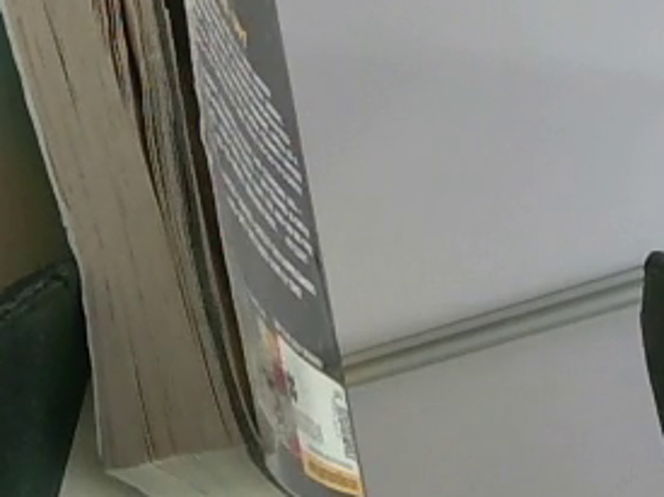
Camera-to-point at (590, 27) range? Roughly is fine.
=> 48 cm
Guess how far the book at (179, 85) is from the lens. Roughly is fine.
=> 16 cm
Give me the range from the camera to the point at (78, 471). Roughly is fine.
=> 16 cm
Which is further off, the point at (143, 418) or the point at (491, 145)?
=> The point at (491, 145)
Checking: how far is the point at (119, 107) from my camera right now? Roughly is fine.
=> 15 cm
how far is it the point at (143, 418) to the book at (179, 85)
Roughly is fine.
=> 5 cm
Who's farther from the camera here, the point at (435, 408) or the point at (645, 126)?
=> The point at (435, 408)
